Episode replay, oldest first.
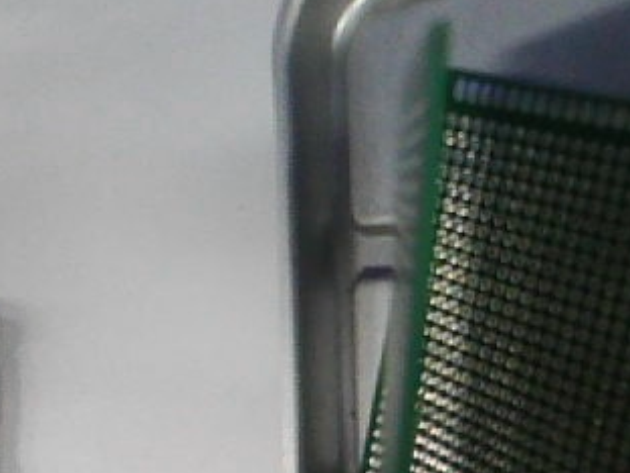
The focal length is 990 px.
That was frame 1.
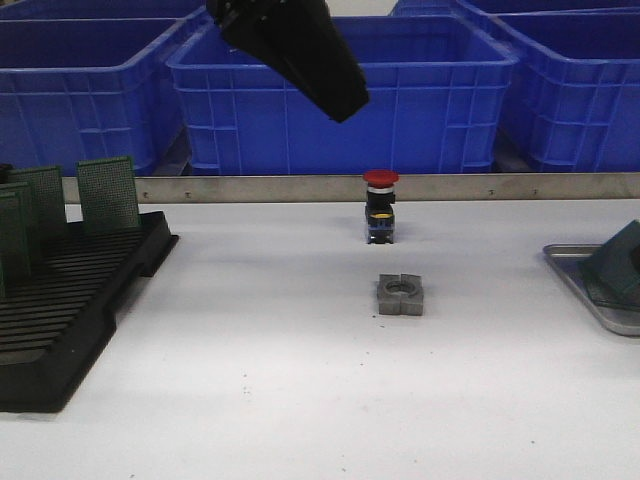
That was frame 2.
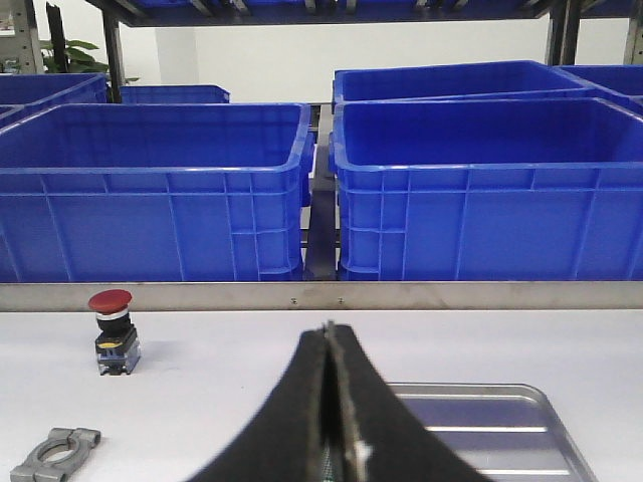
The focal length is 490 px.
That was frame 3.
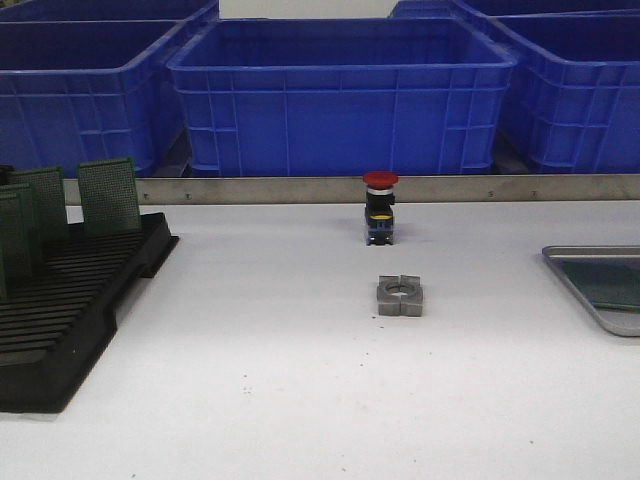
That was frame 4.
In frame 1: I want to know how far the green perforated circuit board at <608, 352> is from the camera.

13.6 centimeters.

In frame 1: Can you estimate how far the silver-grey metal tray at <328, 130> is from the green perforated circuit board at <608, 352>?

6.5 centimeters.

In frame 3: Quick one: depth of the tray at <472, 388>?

43.6 centimeters.

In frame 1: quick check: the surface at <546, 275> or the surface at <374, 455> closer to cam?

The surface at <546, 275>.

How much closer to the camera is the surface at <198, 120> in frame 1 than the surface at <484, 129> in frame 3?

60.1 centimeters.

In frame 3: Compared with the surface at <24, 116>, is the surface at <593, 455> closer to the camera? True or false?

True.

